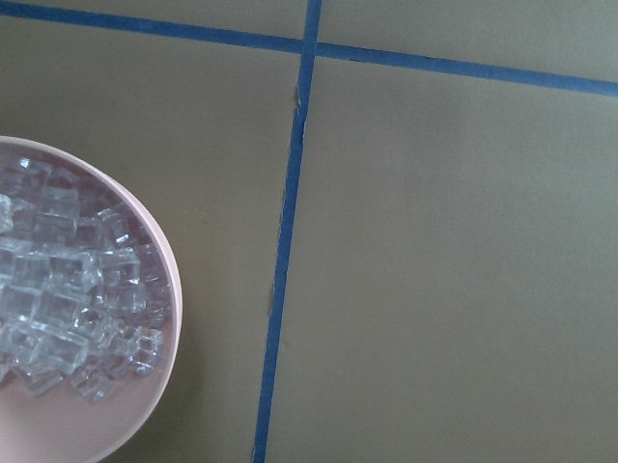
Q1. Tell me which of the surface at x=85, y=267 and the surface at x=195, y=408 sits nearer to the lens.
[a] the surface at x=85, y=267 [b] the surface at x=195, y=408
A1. a

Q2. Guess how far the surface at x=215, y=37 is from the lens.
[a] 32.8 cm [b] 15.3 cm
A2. a

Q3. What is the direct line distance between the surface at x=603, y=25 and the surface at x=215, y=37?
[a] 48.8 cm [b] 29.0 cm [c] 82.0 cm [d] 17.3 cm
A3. b

